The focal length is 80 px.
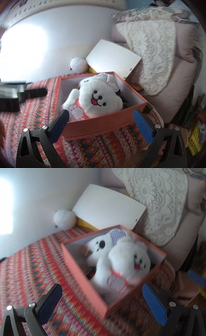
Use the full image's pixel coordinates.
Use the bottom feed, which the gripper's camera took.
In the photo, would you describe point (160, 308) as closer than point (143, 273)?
Yes

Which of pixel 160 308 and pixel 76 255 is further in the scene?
pixel 76 255

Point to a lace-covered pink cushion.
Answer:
(161, 206)

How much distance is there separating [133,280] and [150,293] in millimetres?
221

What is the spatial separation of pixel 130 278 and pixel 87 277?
216 mm

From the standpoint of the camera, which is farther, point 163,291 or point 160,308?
point 163,291

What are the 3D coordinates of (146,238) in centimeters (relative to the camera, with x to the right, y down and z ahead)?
(35.2, -12.3, 56.9)

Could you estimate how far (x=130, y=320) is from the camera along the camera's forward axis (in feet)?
0.788

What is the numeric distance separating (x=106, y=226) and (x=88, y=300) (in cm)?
56.8

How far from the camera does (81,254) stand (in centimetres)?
45.0

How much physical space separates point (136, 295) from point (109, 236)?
12.51 inches

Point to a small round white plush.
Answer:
[64,219]

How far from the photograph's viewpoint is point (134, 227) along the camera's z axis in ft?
2.022

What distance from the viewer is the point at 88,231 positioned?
2.319 ft

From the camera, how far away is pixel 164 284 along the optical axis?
0.345 meters

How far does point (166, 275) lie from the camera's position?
38.7 centimetres

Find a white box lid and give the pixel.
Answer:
(108, 206)

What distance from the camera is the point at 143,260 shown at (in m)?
0.304

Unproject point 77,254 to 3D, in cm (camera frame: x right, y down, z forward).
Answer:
(-14.3, 0.5, 43.2)

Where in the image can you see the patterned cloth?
(32, 271)

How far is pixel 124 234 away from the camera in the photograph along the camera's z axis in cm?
37.3
